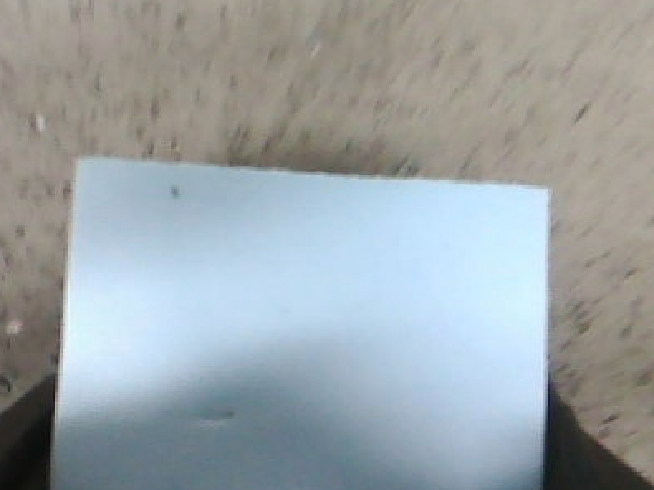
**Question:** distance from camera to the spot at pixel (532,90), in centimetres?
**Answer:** 20.7

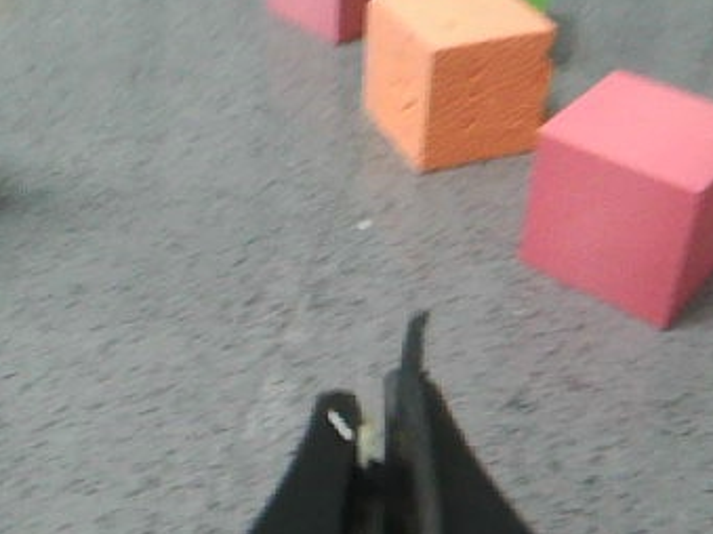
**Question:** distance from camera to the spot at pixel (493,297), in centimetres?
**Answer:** 38.6

